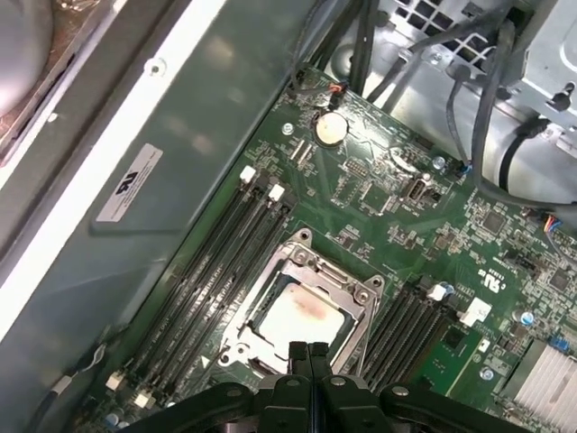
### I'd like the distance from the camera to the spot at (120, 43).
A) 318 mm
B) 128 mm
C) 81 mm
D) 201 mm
C

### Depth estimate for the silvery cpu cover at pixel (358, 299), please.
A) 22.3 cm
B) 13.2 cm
A

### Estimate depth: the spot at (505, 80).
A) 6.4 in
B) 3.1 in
A

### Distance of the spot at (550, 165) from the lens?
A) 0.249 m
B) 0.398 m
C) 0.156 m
A

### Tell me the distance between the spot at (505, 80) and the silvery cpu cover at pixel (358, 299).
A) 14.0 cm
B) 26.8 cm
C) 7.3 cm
A

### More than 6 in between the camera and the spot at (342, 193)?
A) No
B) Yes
B

